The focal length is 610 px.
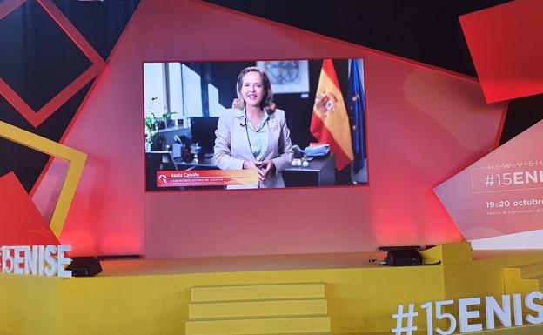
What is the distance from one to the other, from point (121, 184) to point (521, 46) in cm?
570

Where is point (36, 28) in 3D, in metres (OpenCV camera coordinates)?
(-3.34, -1.98, 8.67)

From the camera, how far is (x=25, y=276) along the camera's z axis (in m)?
6.65

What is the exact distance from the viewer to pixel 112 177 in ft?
28.6

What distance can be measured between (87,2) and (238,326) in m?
5.36

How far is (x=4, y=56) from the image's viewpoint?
8.59 metres

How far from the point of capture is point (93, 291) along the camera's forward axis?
6.39 m

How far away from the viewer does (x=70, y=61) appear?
8.66 meters

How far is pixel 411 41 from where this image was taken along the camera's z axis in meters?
8.74

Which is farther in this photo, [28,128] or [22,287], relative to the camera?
[28,128]

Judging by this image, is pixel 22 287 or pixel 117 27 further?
pixel 117 27

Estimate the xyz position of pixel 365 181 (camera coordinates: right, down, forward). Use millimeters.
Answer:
(1352, 199, 8727)

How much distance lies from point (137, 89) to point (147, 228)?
2.00 meters

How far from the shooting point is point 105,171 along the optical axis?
343 inches

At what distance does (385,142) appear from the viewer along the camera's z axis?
29.0 feet

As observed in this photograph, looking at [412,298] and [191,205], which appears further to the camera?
[191,205]

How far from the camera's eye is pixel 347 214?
8734mm

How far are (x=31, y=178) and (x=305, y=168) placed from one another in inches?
151

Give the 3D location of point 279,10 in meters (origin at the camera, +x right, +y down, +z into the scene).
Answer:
(0.12, -2.25, 8.74)

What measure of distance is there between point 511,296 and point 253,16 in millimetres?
5078

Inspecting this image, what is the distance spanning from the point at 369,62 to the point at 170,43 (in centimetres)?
287
